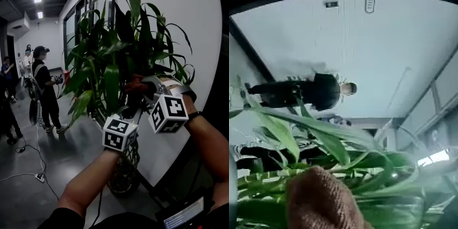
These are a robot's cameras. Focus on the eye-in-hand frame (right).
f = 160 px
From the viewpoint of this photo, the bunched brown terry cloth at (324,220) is 0.07 m away.
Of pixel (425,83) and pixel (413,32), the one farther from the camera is pixel (425,83).
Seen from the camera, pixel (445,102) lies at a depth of 2.52 m.
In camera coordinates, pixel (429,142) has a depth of 3.31 m.
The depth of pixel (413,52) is 2.75 m.
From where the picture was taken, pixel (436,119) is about 2.89 m away.
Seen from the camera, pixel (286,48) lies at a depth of 2.58 m.
